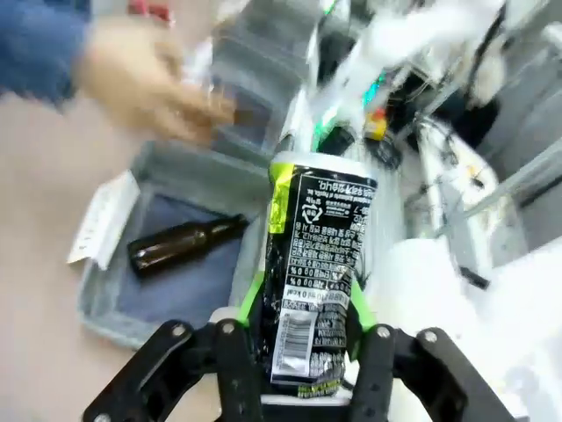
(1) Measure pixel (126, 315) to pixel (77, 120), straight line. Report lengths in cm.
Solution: 42.9
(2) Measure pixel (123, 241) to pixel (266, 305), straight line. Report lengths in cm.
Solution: 44.0
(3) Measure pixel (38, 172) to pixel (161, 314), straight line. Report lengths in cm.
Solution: 35.2
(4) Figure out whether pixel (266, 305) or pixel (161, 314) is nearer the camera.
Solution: pixel (266, 305)
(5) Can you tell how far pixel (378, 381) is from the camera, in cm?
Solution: 8.7
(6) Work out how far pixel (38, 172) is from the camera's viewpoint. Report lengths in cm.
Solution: 45.0
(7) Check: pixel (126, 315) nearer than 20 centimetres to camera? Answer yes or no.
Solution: No.
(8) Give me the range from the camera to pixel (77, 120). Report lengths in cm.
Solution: 54.6
